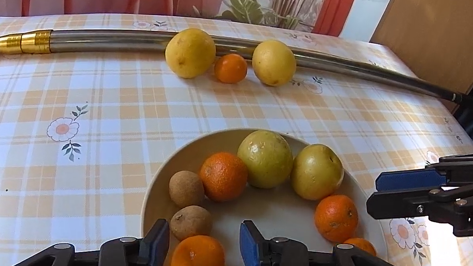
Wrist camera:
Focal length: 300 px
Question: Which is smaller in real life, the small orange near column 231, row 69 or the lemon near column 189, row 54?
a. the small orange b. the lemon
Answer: a

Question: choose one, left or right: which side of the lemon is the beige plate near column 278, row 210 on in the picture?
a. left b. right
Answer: b

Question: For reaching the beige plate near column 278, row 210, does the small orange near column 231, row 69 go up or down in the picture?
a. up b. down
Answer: b

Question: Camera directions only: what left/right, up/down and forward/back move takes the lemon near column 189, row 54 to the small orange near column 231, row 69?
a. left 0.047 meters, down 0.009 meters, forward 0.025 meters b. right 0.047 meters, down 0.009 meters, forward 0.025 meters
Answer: b

